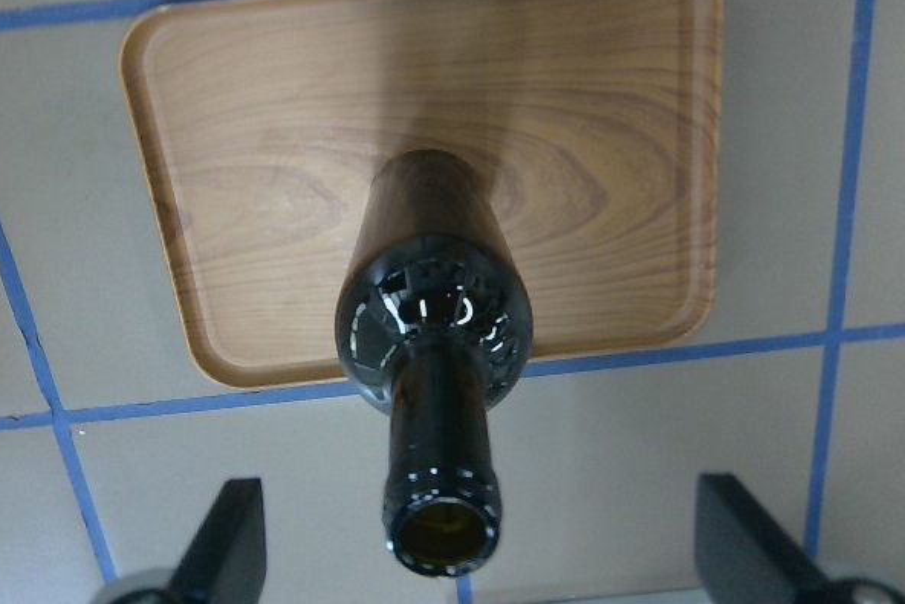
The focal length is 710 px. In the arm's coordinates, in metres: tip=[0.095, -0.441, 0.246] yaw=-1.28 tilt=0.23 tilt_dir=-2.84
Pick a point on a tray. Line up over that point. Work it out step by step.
Tray: pixel (566, 75)
Where the gripper would land: (469, 451)
Offset right in the picture: about 0.068 m
Offset up in the picture: about 0.066 m
Picture right, in the arm's axes = (cos(yaw), sin(yaw)) = (cos(-1.28), sin(-1.28)) = (0.287, -0.958)
Picture up, in the arm's axes = (-sin(yaw), cos(yaw)) = (0.958, 0.287)
Move = offset right * picture right + offset up * picture up = 0.068 * (0.287, -0.958) + 0.066 * (0.958, 0.287) = (0.083, -0.046) m
New position = tip + move = (0.095, -0.441) + (0.083, -0.046) = (0.178, -0.487) m
Length of the move = sqrt(0.083^2 + (-0.046)^2) = 0.095 m
Lined up before the move (within 0.02 m)? 0.095 >= 0.02, so no
